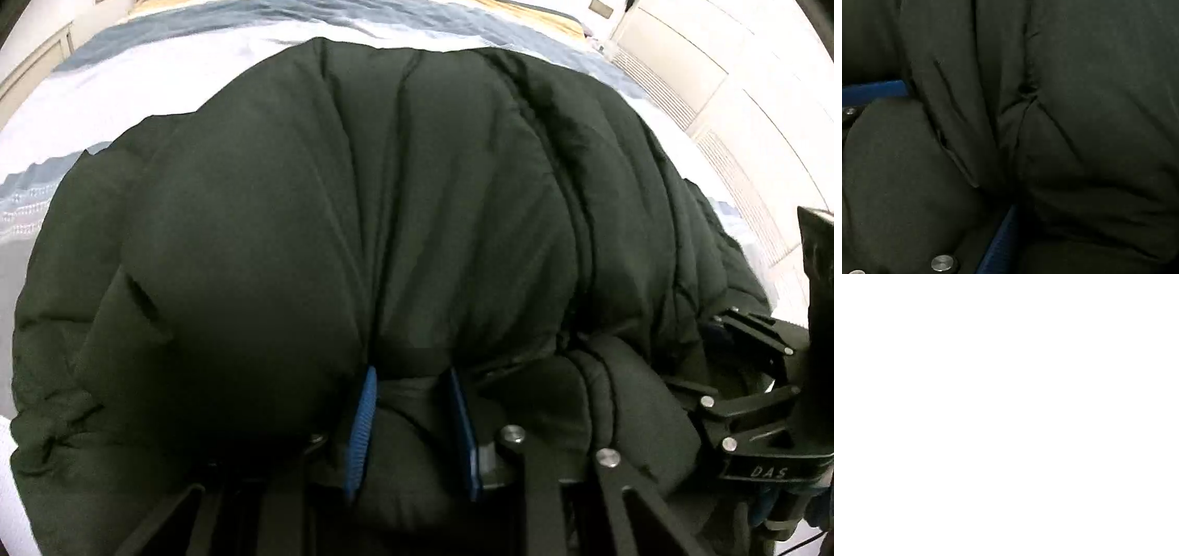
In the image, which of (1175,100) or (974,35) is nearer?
(1175,100)

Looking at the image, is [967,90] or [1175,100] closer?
[1175,100]

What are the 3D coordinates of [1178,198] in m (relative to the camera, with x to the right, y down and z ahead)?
(0.052, 0.020, 0.088)

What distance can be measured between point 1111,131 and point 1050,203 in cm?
3.1

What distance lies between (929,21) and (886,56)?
66mm

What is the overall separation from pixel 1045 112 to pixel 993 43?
3.4 centimetres

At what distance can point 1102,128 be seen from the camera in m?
0.088

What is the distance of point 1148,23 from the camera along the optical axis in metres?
0.083

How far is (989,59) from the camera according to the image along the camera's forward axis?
0.112 metres

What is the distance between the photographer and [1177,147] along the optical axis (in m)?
0.084

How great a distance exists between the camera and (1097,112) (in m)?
0.088

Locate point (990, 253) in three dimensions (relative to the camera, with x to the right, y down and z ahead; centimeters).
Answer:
(-0.7, 3.3, 8.6)

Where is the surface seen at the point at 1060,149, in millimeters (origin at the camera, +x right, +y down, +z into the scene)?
(15, 4, 94)

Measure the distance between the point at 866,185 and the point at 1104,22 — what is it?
4.07 inches

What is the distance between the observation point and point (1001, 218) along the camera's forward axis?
10.5cm

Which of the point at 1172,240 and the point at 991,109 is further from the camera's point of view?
the point at 991,109

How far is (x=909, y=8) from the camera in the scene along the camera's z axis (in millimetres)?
124

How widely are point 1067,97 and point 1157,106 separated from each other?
0.027 metres

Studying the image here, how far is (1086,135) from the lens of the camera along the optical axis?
90 mm

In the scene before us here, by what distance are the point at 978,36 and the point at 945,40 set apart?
0.042 feet

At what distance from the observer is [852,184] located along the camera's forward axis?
116mm
